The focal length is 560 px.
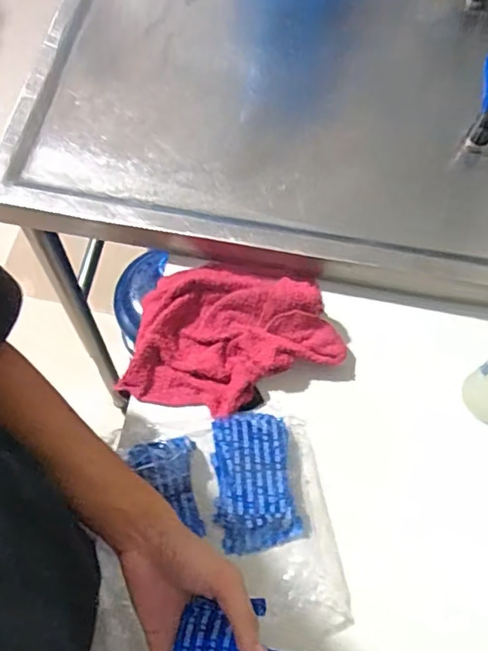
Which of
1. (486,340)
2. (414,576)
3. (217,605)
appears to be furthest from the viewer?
(486,340)

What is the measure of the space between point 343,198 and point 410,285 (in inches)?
5.07

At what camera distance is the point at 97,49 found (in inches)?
27.82

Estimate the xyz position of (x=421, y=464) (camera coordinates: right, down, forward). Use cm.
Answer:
(17.9, 14.1, 56.8)

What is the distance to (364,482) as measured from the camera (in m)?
0.566

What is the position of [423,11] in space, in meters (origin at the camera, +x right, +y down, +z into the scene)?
(0.245, -0.429, 0.786)

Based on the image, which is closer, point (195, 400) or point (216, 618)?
point (216, 618)

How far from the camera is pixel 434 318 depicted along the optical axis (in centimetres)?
61.8

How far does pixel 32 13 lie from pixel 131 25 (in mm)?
1429

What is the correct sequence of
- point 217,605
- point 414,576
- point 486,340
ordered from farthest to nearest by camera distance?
point 486,340, point 414,576, point 217,605

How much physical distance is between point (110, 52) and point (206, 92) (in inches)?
5.38

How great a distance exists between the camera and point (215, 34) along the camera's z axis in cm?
73.0

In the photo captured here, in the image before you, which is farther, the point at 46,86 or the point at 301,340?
the point at 46,86

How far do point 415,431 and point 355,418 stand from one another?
62 mm

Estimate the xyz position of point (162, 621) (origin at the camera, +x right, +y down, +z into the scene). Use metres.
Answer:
(-0.060, 0.218, 0.403)

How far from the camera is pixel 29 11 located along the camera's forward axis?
6.156 feet

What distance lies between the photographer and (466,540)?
54.0cm

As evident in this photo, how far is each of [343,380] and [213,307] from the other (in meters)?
0.156

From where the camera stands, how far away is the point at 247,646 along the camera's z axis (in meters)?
0.358

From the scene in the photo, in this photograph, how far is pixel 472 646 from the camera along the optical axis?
503mm

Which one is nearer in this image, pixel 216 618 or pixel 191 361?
pixel 216 618

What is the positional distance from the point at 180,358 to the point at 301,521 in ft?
0.650

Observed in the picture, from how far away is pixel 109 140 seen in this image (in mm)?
645
